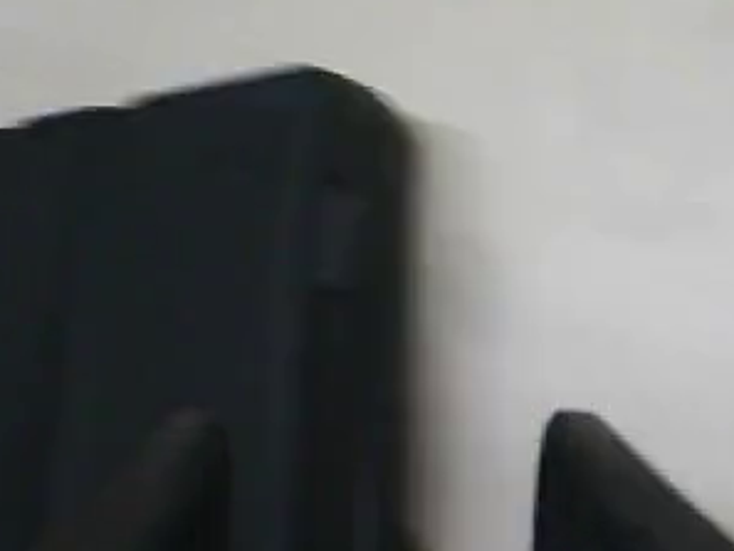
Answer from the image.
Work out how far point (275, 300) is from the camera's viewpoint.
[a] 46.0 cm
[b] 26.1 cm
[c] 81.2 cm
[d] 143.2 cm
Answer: b
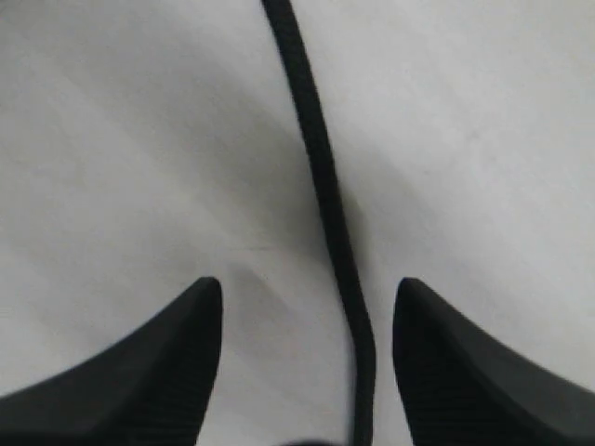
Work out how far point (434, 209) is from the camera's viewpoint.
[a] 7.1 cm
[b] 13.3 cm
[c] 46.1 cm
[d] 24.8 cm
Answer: b
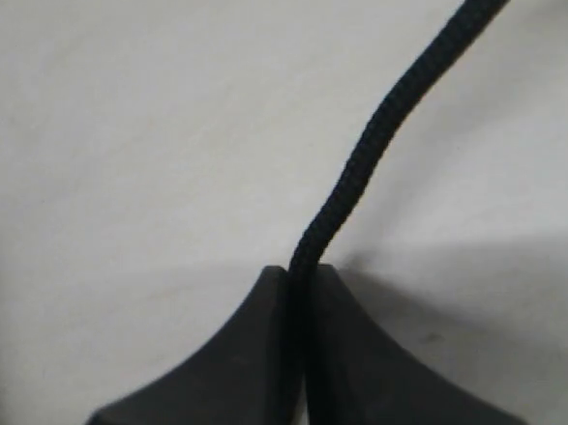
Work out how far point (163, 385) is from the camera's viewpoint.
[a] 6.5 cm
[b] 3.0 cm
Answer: a
